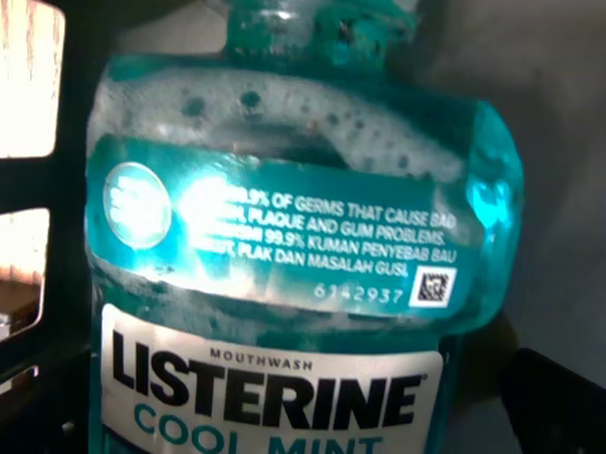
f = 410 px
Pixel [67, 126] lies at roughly 7.8 centimeters from the camera.
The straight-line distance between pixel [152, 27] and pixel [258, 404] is 7.4 centimeters.
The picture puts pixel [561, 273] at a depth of 8.7 centimeters.
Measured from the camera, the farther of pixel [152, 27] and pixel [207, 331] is pixel [152, 27].
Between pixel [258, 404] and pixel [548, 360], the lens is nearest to pixel [258, 404].
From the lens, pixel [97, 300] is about 6.7 centimeters away.
